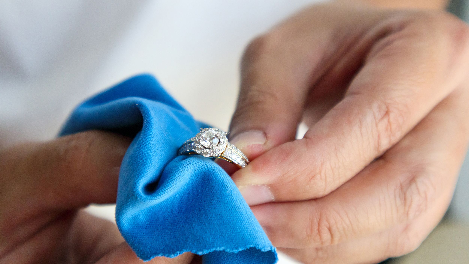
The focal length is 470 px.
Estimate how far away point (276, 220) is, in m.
0.166
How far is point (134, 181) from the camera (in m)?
0.133
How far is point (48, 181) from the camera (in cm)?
17.6
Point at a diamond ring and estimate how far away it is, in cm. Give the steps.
Location: (213, 147)
Edge pixels: (187, 140), (247, 158)
Apparent size = sqrt((247 - 187)^2 + (158 - 140)^2) = 63 px
Real size: about 2.0 cm
Distance = focal length * real size / apparent size = 470 * 2.0 / 63 = 14.9 cm
